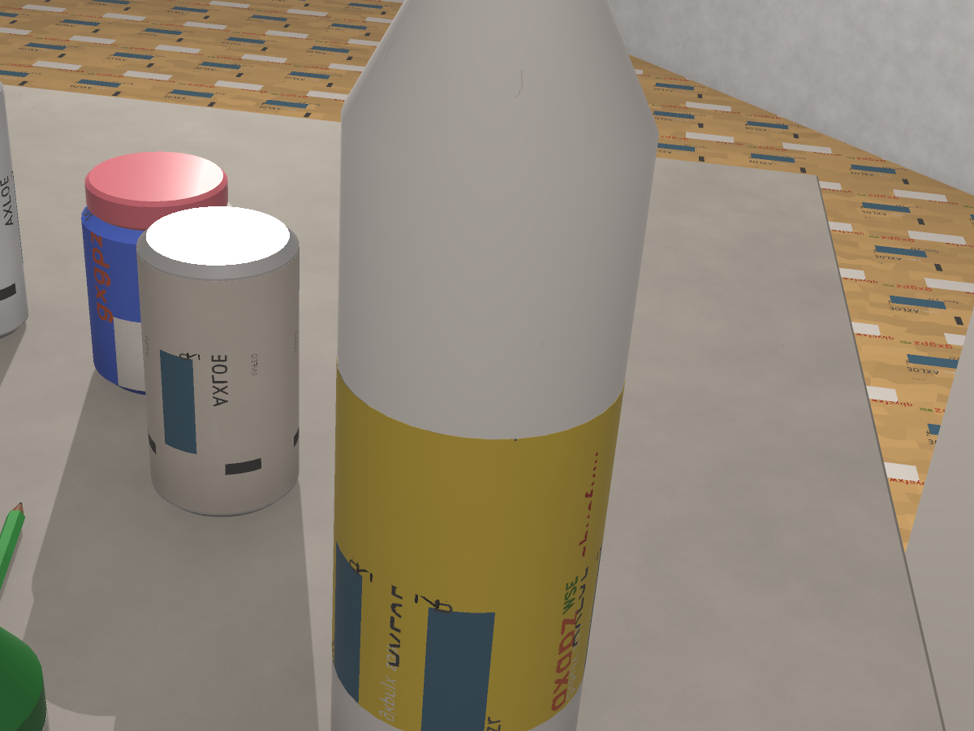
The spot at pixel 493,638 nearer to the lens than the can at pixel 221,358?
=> yes
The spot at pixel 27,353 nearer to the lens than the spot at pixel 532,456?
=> no
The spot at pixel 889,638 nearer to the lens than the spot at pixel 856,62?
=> yes
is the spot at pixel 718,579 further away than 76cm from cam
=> no
